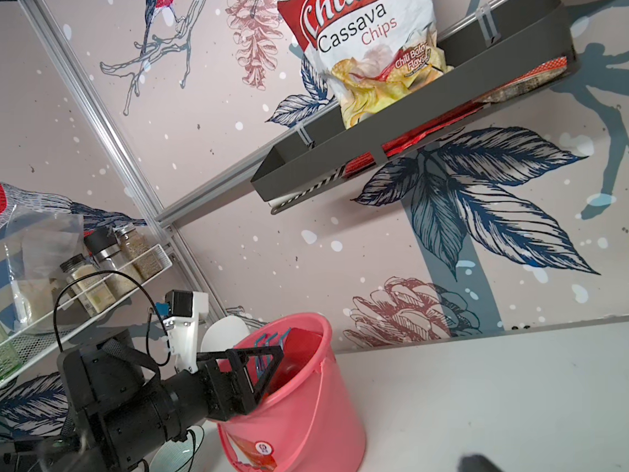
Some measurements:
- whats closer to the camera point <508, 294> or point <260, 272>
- Point <508, 294>
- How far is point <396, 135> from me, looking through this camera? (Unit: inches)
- Approx. 17.9 inches
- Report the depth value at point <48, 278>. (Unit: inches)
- Approx. 23.4 inches
